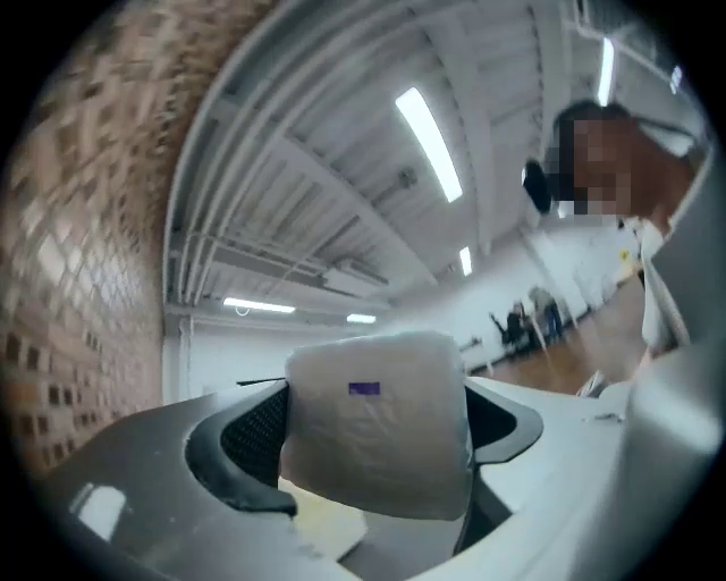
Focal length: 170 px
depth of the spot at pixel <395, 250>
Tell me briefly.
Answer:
Around 3.02 m.
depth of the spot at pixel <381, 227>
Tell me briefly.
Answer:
Around 2.29 m.
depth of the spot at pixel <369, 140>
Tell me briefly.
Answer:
Around 1.33 m.
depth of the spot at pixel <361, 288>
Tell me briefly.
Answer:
Around 3.34 m.
